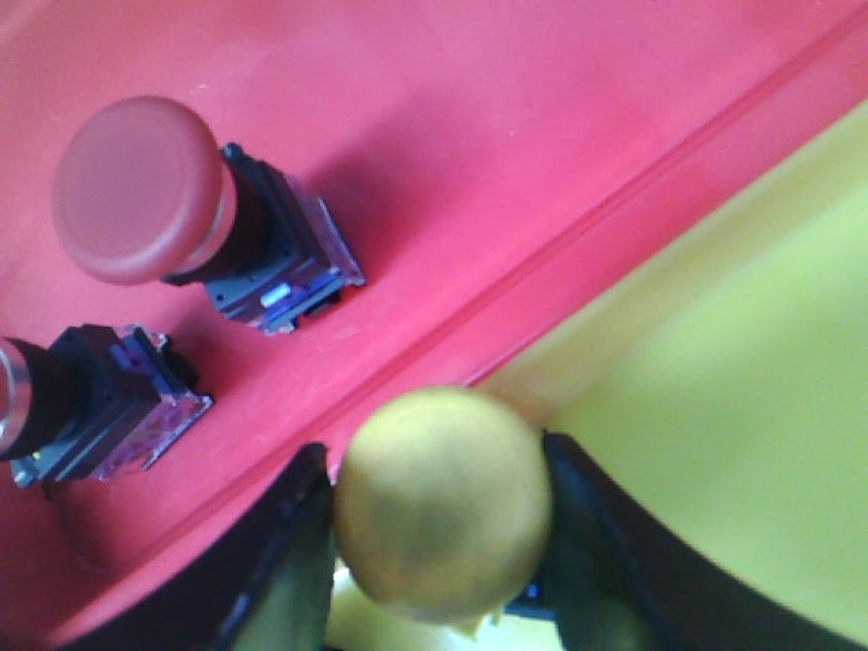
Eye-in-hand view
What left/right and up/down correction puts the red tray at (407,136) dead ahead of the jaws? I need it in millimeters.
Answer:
left 11 millimeters, up 49 millimeters
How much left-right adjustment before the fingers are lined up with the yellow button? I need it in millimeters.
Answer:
left 1 millimeter
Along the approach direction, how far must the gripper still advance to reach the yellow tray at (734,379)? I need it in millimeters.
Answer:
53 millimeters
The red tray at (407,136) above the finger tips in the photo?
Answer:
yep
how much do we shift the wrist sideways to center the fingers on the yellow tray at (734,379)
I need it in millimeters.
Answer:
right 72 millimeters
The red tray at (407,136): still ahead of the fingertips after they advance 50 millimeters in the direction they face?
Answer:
yep
